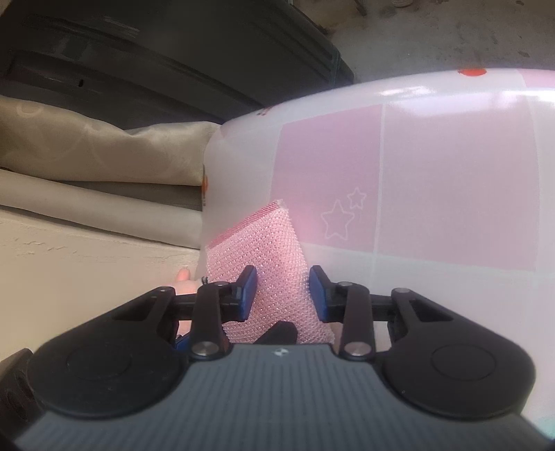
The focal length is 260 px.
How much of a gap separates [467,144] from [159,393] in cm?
15.6

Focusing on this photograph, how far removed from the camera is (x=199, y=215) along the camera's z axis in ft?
0.99

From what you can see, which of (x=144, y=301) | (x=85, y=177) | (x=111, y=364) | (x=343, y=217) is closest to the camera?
(x=111, y=364)

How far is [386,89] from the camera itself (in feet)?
0.47

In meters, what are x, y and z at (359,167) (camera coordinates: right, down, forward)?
(0.047, -0.028, 0.153)

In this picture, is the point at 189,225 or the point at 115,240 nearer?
the point at 115,240

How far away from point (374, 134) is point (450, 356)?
13.2 cm

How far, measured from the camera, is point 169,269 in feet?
0.97

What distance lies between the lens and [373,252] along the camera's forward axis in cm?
14.0

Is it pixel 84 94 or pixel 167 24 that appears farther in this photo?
pixel 167 24

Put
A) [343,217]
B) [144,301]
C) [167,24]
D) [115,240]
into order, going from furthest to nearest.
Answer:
[167,24] > [115,240] > [343,217] > [144,301]

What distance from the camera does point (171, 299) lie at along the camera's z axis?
0.271 ft

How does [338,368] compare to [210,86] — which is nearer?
[338,368]

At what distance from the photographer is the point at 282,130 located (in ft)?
0.67

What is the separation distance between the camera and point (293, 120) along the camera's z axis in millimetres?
198

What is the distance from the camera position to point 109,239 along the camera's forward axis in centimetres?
23.9

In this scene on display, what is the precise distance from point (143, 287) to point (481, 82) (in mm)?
370

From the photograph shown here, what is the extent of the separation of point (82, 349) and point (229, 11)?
1.643ft

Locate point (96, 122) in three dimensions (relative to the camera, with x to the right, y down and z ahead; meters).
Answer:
(-0.201, -0.097, 0.212)

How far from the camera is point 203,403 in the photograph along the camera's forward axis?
3.7 cm

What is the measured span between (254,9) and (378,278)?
509 mm

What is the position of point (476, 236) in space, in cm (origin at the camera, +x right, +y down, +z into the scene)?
(9.5, 1.2, 10.0)

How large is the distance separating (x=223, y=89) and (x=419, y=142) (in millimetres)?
344
